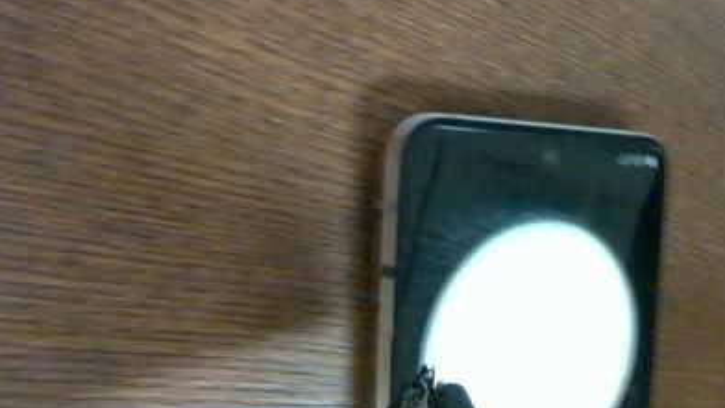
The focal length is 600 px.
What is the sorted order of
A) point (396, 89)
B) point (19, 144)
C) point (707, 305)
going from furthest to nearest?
point (707, 305) > point (396, 89) > point (19, 144)

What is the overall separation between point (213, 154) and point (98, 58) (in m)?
0.02

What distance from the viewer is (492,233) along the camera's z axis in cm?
11.7

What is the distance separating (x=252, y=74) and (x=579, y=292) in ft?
0.26

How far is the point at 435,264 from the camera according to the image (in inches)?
4.46

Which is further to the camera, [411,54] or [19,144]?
[411,54]

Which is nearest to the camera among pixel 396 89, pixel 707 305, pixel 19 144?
pixel 19 144

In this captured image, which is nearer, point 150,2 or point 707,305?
point 150,2

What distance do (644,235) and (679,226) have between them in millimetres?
26

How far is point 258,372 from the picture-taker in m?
0.11

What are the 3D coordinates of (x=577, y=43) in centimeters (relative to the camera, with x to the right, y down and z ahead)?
(4.9, -3.7, 13.1)

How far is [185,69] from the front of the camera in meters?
0.10

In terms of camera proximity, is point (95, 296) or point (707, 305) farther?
point (707, 305)

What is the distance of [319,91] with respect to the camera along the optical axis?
109 mm

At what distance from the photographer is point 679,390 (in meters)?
0.15

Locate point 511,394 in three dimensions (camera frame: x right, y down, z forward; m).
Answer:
(0.031, 0.039, 0.121)

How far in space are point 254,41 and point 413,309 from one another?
0.06m

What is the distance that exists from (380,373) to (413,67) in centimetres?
5.9

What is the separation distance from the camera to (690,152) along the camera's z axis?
14.8 cm

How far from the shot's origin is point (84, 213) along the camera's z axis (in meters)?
0.10

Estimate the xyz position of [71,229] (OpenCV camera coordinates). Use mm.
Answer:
(-43, 4, 96)

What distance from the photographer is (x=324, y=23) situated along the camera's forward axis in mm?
109
